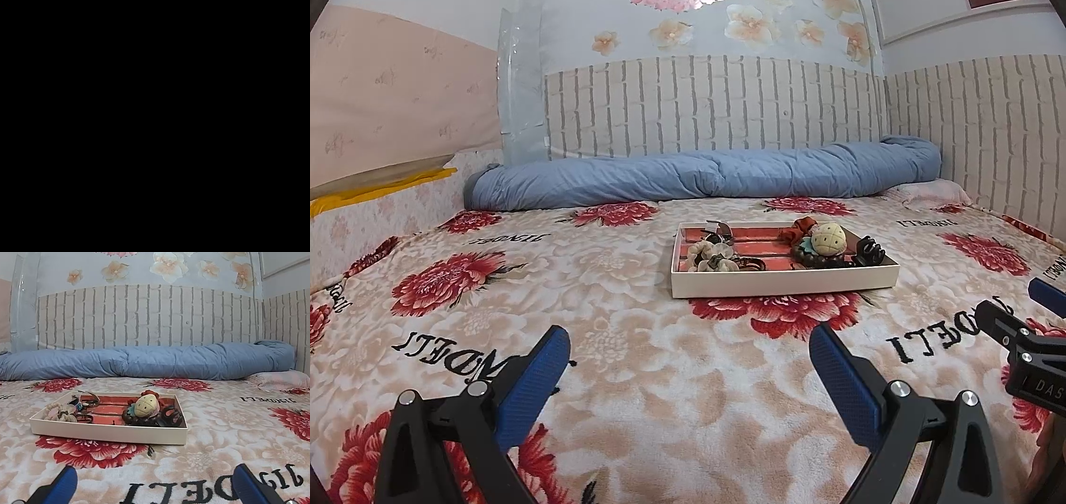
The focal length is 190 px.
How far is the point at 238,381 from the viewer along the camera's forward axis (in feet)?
3.216

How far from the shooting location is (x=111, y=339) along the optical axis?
4.511 feet

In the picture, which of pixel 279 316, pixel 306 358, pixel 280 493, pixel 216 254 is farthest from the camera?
pixel 216 254

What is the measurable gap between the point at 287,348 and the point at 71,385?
47.71 inches

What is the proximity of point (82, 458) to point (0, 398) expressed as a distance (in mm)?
618

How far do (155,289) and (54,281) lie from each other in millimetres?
830

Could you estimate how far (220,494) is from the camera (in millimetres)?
202

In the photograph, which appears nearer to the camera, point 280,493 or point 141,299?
point 280,493

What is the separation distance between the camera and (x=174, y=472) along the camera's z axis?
259 mm

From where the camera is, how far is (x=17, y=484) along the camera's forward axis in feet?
0.618

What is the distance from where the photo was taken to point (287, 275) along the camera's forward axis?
3.176ft

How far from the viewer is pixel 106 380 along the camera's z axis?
900 millimetres

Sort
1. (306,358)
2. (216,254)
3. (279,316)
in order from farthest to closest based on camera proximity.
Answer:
(216,254) > (279,316) > (306,358)

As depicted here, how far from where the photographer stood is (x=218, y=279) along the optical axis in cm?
131.5

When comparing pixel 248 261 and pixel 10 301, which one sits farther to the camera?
pixel 248 261

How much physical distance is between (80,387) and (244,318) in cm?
131.1

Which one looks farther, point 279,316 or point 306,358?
point 279,316

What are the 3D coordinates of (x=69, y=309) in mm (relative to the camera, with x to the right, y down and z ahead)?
(-651, -559, 1315)

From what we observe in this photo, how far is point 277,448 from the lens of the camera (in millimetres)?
305

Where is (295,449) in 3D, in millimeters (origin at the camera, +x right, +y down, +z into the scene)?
(293, 134, 292)

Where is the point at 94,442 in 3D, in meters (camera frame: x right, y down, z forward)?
(-0.117, 0.122, 0.340)

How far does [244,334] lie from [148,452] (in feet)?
4.597

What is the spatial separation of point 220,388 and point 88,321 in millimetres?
1064
